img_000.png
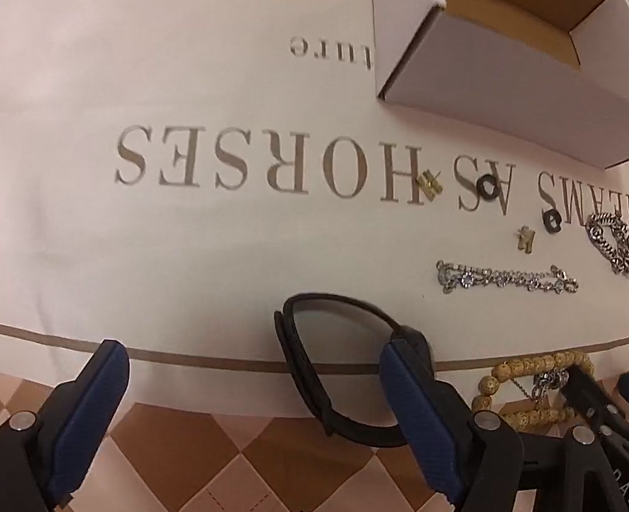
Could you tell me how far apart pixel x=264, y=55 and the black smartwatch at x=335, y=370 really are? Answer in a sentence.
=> Measured point to point, pixel x=264, y=55 and the black smartwatch at x=335, y=370 are 15cm apart.
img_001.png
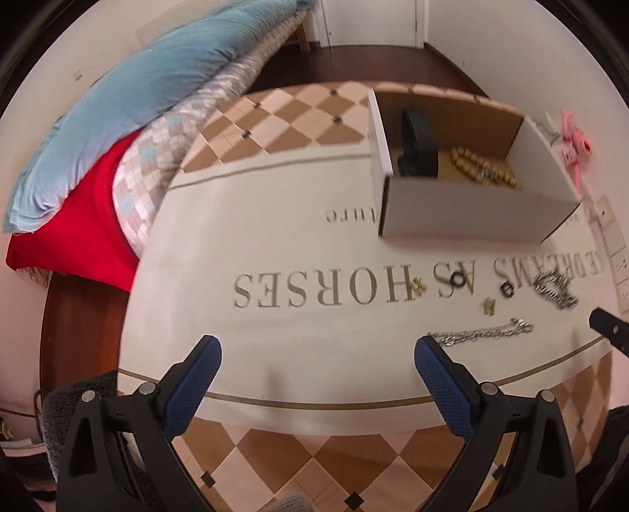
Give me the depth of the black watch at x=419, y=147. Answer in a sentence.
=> The distance from the camera to the black watch at x=419, y=147 comes out to 17cm.
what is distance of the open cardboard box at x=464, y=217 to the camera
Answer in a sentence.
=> The distance from the camera to the open cardboard box at x=464, y=217 is 15cm.
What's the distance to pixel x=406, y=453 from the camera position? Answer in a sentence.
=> From the lens, pixel x=406, y=453 is about 12cm away.
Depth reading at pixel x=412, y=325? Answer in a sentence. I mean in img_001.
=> Measured from the camera, pixel x=412, y=325 is 16cm away.
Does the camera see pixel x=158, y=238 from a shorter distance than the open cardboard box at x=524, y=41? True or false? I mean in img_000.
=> False
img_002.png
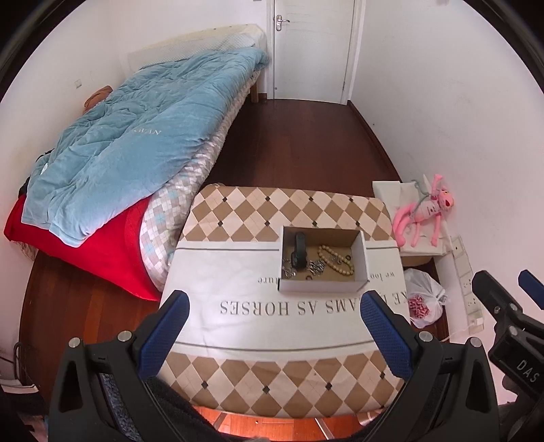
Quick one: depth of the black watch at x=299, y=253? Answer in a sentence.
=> Along the camera's viewing axis, the black watch at x=299, y=253 is 43cm out.
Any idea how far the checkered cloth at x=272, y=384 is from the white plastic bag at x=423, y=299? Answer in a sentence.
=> Measured in 3D, the distance from the checkered cloth at x=272, y=384 to the white plastic bag at x=423, y=299 is 71cm.
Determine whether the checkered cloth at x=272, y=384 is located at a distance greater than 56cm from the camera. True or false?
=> False
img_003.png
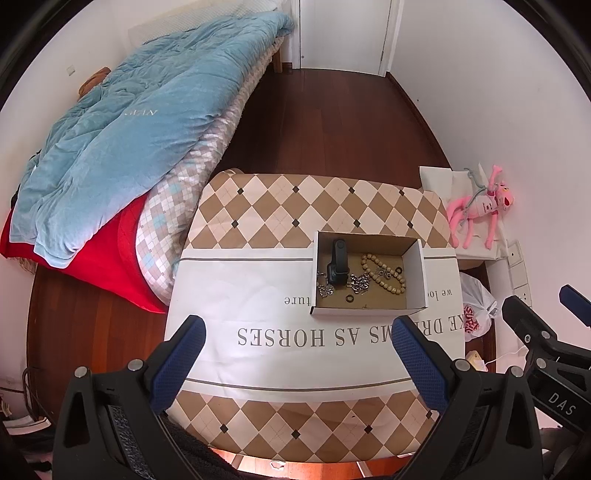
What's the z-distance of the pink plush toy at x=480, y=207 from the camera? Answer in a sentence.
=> The pink plush toy at x=480, y=207 is at a depth of 67cm.
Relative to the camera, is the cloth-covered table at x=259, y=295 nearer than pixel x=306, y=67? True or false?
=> True
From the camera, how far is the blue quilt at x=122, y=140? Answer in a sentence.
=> From the viewpoint of this photo, the blue quilt at x=122, y=140 is 34cm away.
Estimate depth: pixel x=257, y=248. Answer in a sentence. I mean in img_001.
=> The range from the camera to pixel x=257, y=248 is 21cm.
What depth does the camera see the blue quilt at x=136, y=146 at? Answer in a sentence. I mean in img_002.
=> The distance from the camera to the blue quilt at x=136, y=146 comes out to 47cm.
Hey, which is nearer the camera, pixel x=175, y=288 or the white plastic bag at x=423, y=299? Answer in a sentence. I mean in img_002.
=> Comparing how far pixel x=175, y=288 and the white plastic bag at x=423, y=299 are from the camera, the nearer is pixel x=175, y=288.
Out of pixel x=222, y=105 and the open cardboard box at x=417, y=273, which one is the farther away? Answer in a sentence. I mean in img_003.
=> Of the pair pixel x=222, y=105 and the open cardboard box at x=417, y=273, the one farther out is pixel x=222, y=105.
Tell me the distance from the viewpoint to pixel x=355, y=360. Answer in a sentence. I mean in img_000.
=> The z-distance from the camera to pixel x=355, y=360 is 16cm.
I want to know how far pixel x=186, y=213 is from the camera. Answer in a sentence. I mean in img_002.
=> Pixel x=186, y=213 is at a depth of 59cm.
